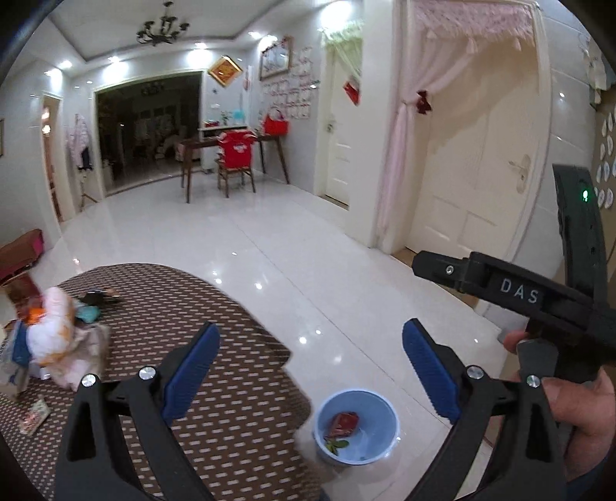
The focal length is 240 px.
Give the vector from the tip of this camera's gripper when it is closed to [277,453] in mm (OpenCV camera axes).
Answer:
(-28, 144, 30)

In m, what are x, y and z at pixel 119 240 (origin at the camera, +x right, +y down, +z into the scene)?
(-1.827, -0.160, 1.755)

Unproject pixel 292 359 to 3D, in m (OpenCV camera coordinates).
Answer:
(-0.073, 0.448, 0.975)

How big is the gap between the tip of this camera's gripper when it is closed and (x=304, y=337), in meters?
1.02

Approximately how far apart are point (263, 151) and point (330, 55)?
77.00 inches

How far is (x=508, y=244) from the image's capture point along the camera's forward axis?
98.4cm

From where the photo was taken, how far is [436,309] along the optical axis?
4.180ft

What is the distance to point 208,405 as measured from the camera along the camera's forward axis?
19.1 centimetres

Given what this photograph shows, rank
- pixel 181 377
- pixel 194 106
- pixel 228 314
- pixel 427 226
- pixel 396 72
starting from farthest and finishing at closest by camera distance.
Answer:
pixel 194 106 → pixel 427 226 → pixel 396 72 → pixel 228 314 → pixel 181 377

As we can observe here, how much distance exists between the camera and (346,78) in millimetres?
1951

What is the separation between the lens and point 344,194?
103.24 inches

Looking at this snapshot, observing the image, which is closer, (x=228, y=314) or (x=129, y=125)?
(x=228, y=314)

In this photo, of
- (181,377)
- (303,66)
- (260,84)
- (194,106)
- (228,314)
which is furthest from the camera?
(194,106)

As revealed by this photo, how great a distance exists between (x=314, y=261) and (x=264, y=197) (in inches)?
56.15

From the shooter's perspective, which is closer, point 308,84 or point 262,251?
point 262,251

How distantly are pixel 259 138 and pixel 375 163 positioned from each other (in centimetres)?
185.8

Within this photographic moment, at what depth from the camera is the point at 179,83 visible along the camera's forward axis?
319.1 centimetres

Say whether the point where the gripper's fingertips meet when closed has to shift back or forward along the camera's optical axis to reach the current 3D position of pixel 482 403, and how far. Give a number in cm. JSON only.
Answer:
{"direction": "back", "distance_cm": 8.1}

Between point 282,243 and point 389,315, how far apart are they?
974 millimetres

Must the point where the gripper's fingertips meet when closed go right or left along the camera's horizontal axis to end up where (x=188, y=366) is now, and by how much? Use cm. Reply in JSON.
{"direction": "left", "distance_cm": 4.7}

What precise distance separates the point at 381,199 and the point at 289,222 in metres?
0.88

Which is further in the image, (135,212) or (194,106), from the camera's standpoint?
(194,106)

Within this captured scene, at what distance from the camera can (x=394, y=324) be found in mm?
1175

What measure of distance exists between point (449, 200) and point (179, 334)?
173.2 cm

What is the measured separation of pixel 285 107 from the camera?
2.77m

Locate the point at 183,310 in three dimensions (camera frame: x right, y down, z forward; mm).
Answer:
(-172, 72, 286)

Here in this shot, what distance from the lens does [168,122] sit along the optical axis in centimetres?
358.8
